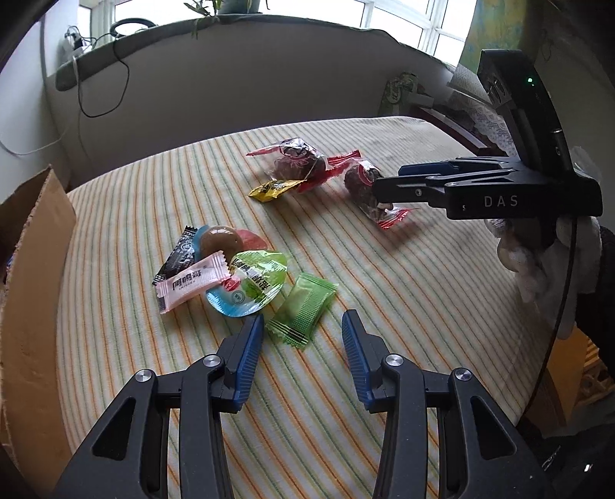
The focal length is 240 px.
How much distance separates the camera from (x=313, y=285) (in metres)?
0.143

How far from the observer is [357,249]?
0.554ft

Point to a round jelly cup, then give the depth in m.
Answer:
[250, 284], 0.121 m

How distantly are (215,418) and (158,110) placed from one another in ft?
2.168

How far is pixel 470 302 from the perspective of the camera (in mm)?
149

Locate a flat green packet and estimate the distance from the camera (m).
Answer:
(306, 307), 0.132 m

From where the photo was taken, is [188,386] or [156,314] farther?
[156,314]

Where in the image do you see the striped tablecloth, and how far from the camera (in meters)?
[384, 291], 0.148 meters

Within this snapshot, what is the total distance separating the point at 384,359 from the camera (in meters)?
0.076

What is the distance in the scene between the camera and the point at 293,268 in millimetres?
153

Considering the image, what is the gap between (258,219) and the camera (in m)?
0.175

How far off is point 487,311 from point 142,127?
743mm

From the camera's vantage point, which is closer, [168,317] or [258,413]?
[258,413]

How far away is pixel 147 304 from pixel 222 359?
83mm

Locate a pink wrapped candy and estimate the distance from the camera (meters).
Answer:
(192, 283), 0.121 meters

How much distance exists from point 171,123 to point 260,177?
0.498 metres

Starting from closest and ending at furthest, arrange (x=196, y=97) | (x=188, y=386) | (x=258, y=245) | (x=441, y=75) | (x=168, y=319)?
(x=188, y=386) < (x=168, y=319) < (x=258, y=245) < (x=196, y=97) < (x=441, y=75)

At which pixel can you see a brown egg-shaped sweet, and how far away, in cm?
(223, 240), 14.1 cm

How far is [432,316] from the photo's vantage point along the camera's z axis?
140mm

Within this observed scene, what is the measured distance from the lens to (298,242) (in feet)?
0.548

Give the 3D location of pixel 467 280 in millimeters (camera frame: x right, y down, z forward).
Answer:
(138, 21, 162)

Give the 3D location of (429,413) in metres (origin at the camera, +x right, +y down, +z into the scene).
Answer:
(0.074, 0.092, 0.100)

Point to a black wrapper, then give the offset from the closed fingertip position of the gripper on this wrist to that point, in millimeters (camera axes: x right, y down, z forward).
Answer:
(177, 257), offset (-79, -33, 5)
